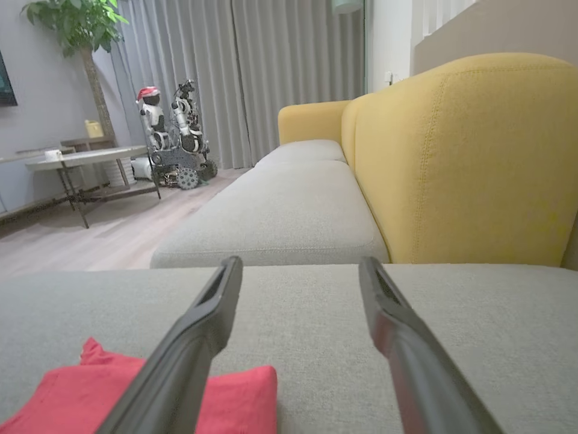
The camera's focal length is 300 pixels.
what is distance of the point at (227, 116) to the camera
(A) 596.9 cm
(B) 367.4 cm
(C) 969.7 cm
B
From the camera, how far is the point at (541, 58)?
(A) 31.6 cm
(B) 47.2 cm
B
closest to cam between the point at (252, 88) and the point at (242, 410)?
(A) the point at (252, 88)
(B) the point at (242, 410)
B
